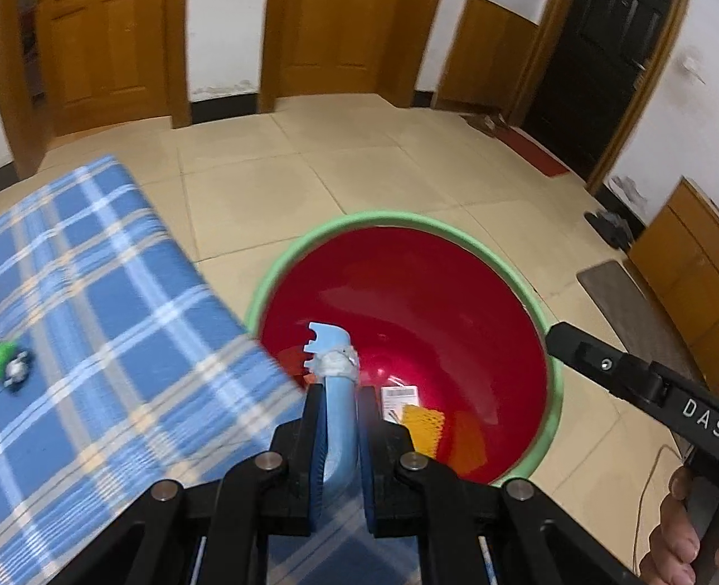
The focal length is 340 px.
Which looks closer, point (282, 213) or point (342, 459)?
point (342, 459)

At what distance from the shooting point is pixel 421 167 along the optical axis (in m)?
1.463

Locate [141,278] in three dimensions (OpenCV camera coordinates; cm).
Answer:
(-14.2, -1.1, 19.1)

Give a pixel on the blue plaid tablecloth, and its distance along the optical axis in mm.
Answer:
(72, 300), 169 mm

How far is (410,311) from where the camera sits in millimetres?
389

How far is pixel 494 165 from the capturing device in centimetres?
167.4

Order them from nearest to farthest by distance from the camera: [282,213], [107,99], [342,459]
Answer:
1. [342,459]
2. [282,213]
3. [107,99]

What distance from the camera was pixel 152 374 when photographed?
156 mm

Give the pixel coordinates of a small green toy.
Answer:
[8,361]

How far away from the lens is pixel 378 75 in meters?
1.941

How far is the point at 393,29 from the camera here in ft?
5.478

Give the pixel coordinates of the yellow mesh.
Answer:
(423,420)

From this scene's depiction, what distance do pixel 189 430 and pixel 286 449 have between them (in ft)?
0.310

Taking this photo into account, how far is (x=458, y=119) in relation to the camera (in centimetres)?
203.6

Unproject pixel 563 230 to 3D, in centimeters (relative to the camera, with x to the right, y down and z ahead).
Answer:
(98.3, -30.5, 142.2)

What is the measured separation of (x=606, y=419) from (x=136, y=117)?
2448mm

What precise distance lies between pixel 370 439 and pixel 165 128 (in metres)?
1.830

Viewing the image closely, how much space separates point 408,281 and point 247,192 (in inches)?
38.39

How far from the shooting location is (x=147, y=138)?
1.304 meters

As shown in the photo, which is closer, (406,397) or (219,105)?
(406,397)
